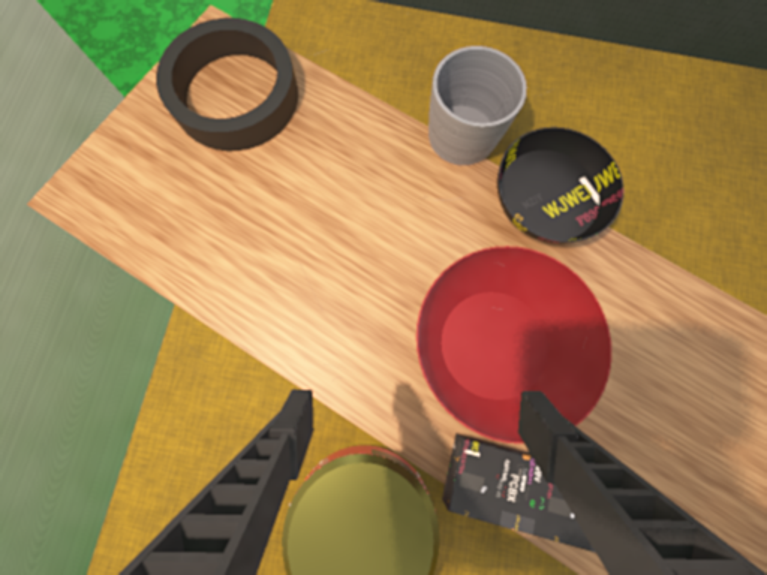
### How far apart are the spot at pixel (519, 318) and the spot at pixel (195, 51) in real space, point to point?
31 centimeters

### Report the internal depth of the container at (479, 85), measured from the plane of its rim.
5 centimeters

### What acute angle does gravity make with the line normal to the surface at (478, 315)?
0°

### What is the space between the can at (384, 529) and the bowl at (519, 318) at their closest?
4 centimeters

